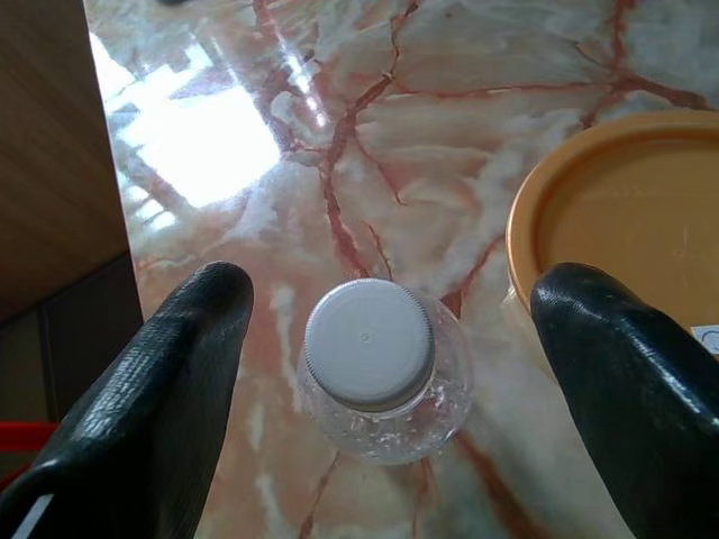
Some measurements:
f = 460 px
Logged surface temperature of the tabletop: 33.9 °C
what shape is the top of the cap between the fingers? Round
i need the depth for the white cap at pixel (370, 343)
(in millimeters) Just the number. 96
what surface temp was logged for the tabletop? 33.9 °C
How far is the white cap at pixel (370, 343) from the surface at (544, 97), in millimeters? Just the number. 248
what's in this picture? A clear container with a white screw cap sits on a marbled surface between two black gripper fingers, with an orange-lidded tub to the right.
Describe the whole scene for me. The camera looks down at a glossy, marble-patterned surface with reddish veins and a bright light reflection at the upper left. Two black gripper fingers reach in from the lower left and right, on either side of a clear container with a white cap. Part of a round orange lid shows at the right, and there's a brown wood-look area and a bit of something red along the left.
